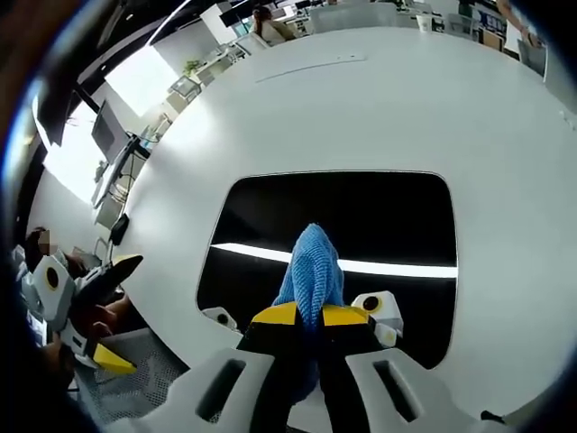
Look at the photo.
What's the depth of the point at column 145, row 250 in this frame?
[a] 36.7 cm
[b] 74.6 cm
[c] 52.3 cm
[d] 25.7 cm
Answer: d
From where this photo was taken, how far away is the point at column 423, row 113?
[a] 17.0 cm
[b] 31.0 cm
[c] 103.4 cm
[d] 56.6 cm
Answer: a
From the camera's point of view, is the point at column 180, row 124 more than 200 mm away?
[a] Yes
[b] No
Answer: a
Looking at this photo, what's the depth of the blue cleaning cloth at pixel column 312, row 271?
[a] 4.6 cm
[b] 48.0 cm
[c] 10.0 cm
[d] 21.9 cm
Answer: c
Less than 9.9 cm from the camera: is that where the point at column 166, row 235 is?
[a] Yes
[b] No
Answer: b
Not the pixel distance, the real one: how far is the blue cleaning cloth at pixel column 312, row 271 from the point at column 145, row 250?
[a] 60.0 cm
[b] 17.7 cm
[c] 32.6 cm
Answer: c
